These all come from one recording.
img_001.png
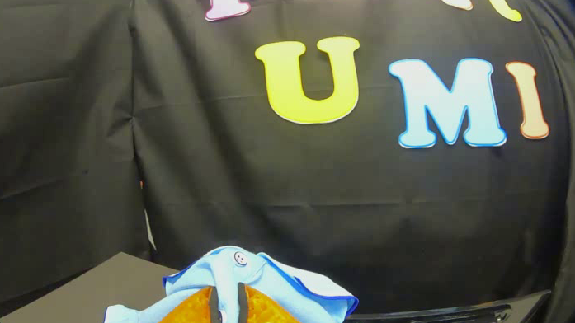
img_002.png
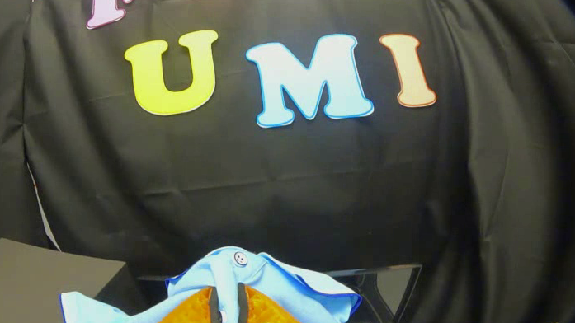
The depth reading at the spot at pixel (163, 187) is 0.820 m.
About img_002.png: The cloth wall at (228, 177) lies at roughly 0.827 m from the camera.
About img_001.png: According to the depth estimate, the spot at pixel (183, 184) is 0.898 m from the camera.
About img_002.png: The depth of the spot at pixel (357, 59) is 0.806 m.
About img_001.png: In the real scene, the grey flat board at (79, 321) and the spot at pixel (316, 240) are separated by 0.745 m, point to point.
